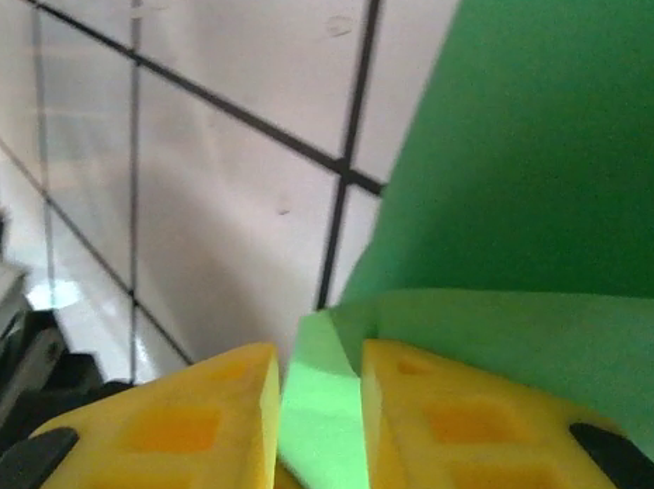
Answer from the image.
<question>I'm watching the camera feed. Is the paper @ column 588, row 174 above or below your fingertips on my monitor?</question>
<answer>above</answer>
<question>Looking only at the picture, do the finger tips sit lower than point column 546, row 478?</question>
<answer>no</answer>
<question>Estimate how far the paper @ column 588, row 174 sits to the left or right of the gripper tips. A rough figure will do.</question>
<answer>0.04 m to the right</answer>
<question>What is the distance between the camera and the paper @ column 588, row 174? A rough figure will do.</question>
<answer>roughly 0.08 m</answer>
